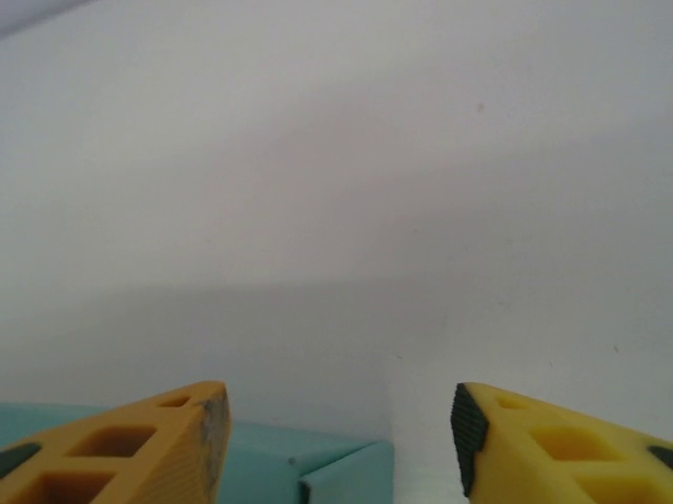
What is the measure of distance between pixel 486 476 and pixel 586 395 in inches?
5.12

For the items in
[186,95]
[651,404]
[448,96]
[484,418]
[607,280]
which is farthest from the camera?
[186,95]

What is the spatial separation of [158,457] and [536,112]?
0.805ft

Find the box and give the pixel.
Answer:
(315,462)

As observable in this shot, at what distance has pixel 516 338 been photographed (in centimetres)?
19.5

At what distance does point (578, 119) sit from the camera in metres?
0.222

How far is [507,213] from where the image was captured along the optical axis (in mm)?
217

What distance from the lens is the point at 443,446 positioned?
190 millimetres

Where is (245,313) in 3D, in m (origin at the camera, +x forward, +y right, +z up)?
(0.250, -0.057, -0.038)

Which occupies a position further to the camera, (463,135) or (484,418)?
(463,135)

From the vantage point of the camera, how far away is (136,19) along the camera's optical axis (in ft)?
1.346

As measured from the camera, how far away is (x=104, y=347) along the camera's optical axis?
278 mm

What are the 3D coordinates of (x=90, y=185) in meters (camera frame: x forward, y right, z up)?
(0.343, -0.209, 0.056)

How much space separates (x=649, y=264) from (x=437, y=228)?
99mm

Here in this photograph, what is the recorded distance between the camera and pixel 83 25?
0.443 m

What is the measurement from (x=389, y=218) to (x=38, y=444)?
197 millimetres

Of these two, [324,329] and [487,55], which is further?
[487,55]

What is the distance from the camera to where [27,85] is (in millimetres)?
438
